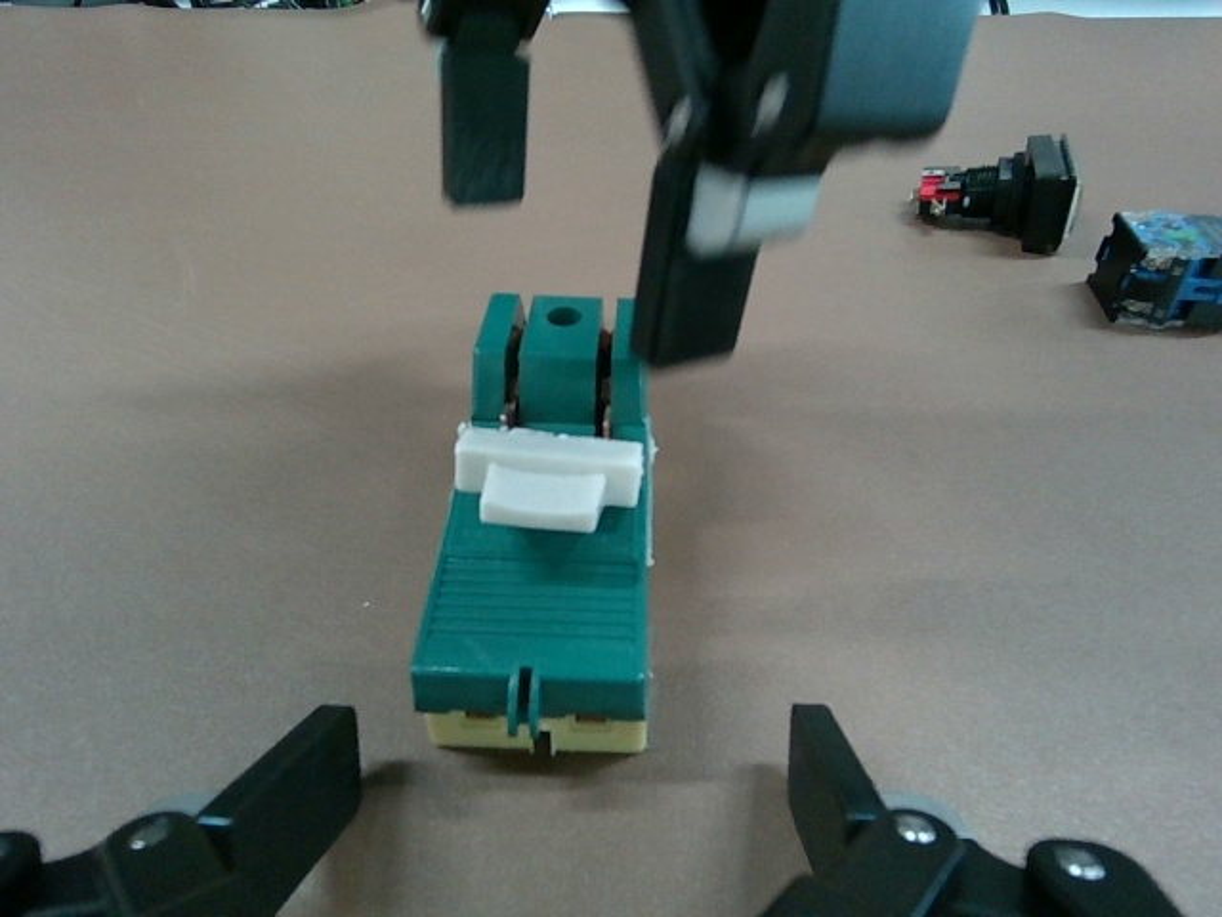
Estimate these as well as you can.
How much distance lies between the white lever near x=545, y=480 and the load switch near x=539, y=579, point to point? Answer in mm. The distance is about 20 mm.
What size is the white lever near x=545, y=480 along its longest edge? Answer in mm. Maybe 37 mm.
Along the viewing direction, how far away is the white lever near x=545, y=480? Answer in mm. Roughly 146 mm from the viewpoint.
